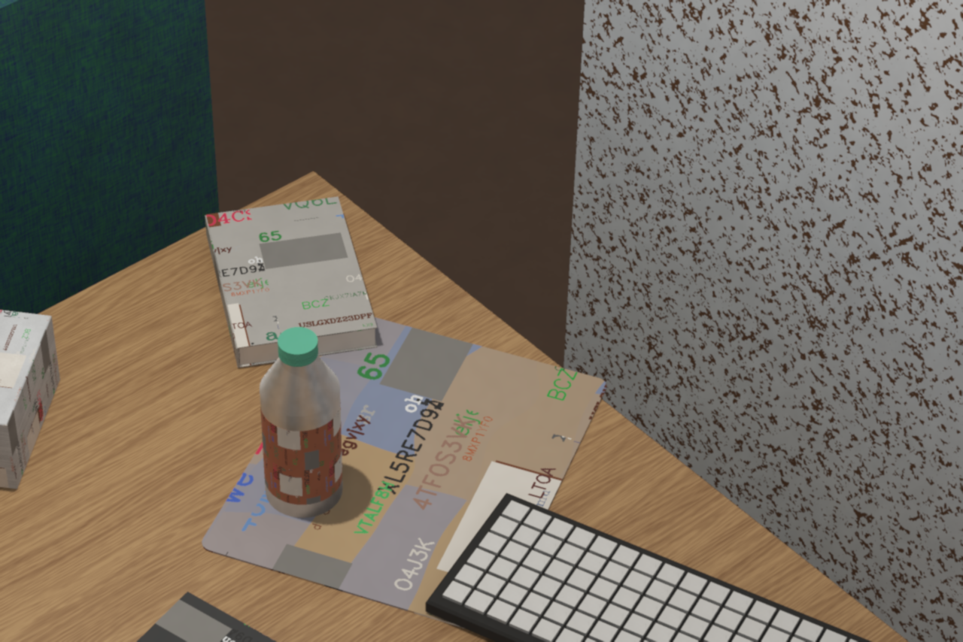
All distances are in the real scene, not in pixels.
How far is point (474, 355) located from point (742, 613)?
1.163 feet

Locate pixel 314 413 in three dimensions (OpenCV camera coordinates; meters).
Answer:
(-0.126, 0.070, 1.883)

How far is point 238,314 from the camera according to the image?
2.093m

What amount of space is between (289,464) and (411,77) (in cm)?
172.8

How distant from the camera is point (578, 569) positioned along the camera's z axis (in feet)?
6.238

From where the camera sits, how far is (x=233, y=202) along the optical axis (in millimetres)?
3373

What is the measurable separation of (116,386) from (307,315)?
0.168 meters

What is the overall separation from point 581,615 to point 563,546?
70mm

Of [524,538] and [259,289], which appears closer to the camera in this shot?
[524,538]

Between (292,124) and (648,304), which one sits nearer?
(648,304)

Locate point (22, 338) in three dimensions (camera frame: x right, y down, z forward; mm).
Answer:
(-366, 14, 1997)

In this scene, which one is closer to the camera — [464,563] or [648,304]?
[464,563]

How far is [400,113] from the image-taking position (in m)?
3.522

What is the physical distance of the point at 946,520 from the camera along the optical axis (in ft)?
7.732

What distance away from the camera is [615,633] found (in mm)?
1856

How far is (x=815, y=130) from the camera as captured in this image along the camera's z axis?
7.378 ft

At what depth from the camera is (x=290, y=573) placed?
191.5cm

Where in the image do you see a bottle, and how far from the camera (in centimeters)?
[301, 428], 189.0 centimeters
